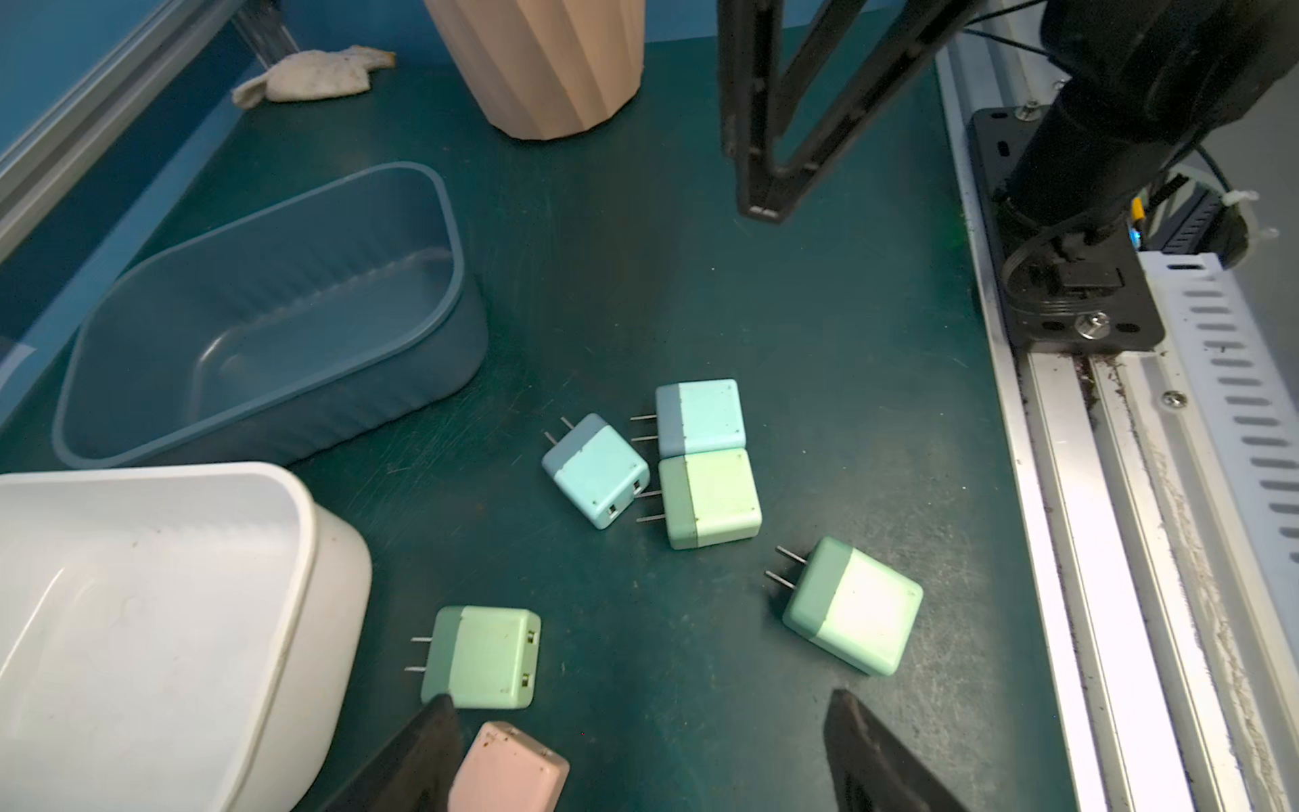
(1) To push the blue storage box located at column 304, row 323 off the nearer of the photo's left and right edges, which side of it do I poke, right or left? Format: JSON
Solution: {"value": "right"}
(2) Would pulling the blue storage box located at column 304, row 323 to the left bring it closer to the centre of the photo? Format: JSON
Solution: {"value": "no"}
